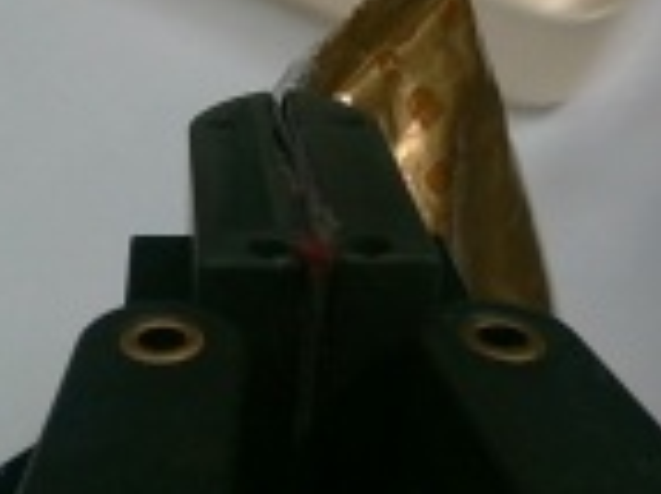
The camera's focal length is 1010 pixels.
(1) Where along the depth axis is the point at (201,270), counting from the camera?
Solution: 0.079 m
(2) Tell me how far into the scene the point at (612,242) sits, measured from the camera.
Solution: 0.341 m
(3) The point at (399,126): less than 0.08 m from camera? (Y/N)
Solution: N
